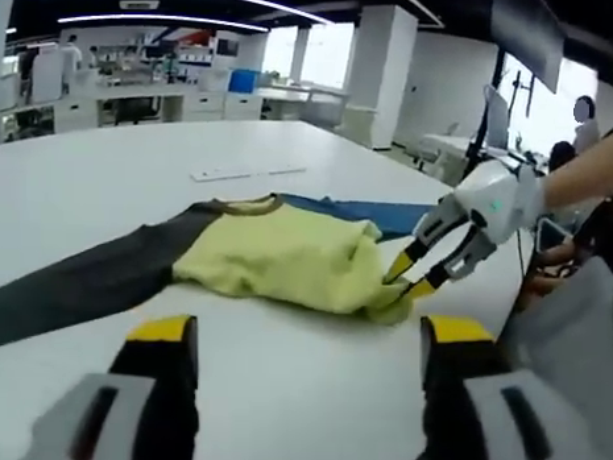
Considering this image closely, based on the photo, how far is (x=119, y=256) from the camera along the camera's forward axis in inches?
12.06

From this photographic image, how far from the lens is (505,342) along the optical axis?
285 millimetres

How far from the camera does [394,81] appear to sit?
4.176 m

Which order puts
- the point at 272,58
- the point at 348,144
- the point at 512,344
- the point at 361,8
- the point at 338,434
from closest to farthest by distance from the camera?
the point at 338,434
the point at 512,344
the point at 348,144
the point at 361,8
the point at 272,58

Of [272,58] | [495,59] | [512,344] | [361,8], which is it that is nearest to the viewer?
[512,344]

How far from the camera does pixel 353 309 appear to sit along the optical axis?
0.957 feet

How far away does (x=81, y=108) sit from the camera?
1485mm

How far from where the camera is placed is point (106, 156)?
1.860ft

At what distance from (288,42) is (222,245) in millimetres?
6760

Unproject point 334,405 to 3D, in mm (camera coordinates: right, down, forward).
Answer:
(24, 158, 213)

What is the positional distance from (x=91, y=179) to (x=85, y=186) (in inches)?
1.33

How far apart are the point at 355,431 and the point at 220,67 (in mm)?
2781

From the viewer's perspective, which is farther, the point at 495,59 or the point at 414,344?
the point at 495,59

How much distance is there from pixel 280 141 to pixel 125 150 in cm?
51.1

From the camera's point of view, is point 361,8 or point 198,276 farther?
point 361,8

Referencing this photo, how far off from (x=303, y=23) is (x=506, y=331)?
698.2 cm

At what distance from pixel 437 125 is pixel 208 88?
4251 mm

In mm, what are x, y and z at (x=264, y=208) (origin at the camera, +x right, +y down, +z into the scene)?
(-73, -36, 479)

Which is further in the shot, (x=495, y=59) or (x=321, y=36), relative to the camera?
(x=321, y=36)

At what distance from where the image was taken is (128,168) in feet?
1.760

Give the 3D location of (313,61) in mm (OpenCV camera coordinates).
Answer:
(154, -3878, 5579)

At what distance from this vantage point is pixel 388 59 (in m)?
3.848

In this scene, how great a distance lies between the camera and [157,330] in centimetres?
9.3
